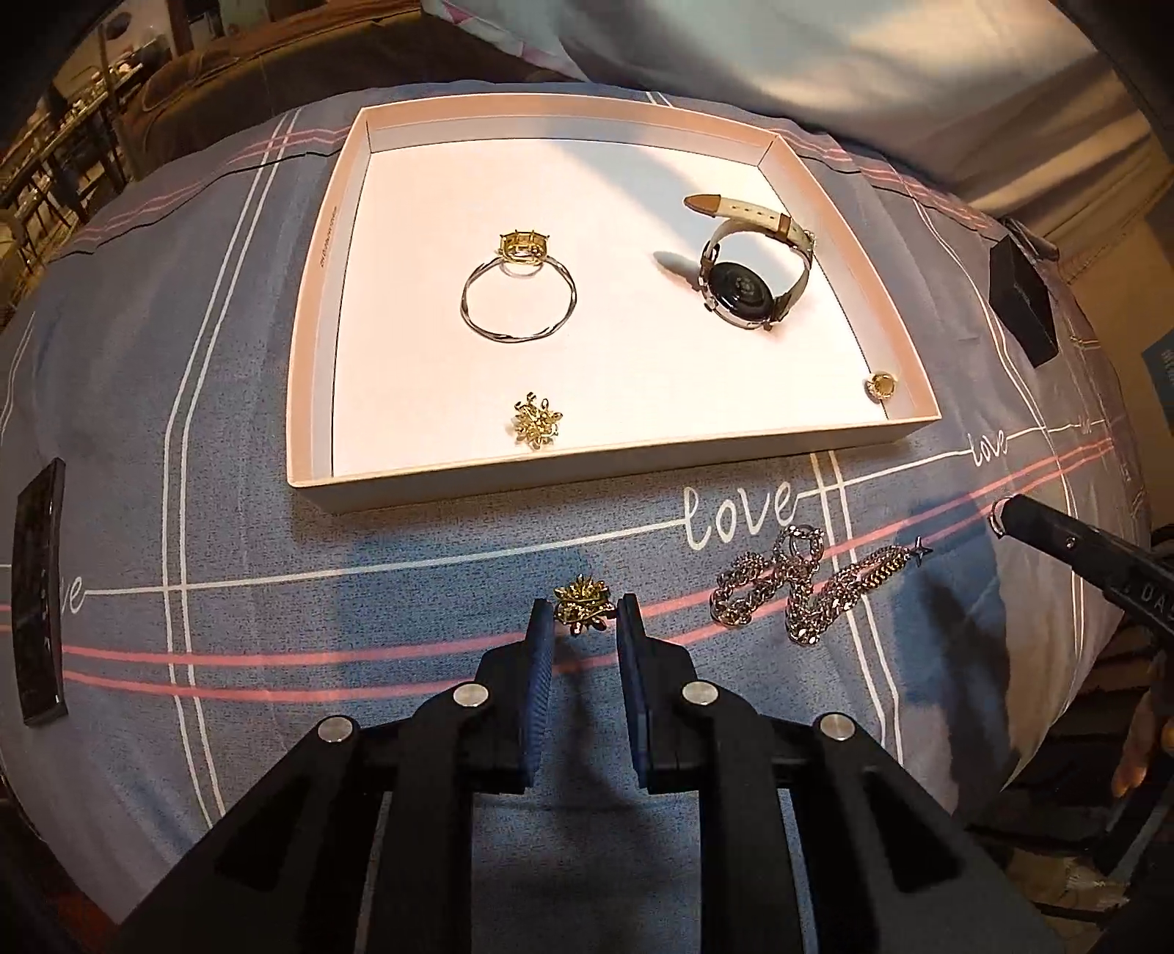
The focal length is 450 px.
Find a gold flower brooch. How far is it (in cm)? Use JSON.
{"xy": [538, 424], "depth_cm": 16.9}
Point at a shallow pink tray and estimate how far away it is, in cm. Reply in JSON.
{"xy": [309, 308], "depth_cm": 13.7}
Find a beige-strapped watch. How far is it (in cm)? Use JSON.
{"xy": [749, 275], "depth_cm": 20.7}
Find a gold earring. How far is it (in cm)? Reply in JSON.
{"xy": [881, 384], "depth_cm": 21.3}
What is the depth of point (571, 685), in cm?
14.9
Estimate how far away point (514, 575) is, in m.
0.156
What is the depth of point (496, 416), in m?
0.171
